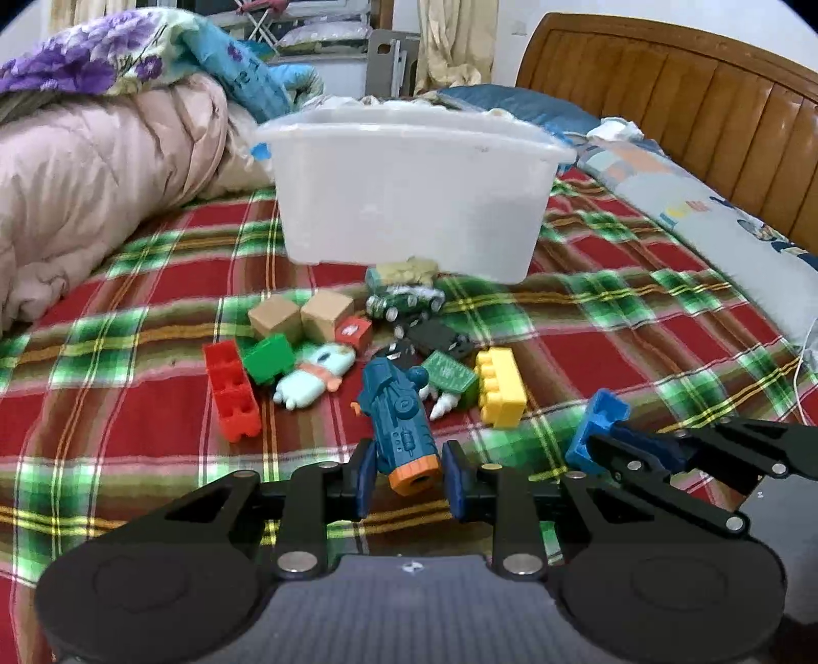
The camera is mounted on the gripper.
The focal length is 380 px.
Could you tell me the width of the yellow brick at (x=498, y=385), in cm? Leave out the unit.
3
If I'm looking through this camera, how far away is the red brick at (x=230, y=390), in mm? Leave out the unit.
202
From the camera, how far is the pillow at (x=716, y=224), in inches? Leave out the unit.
18
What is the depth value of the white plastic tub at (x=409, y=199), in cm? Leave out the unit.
29
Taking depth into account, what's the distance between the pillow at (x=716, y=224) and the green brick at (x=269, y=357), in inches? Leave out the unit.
28
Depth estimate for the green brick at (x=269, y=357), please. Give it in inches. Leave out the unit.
9
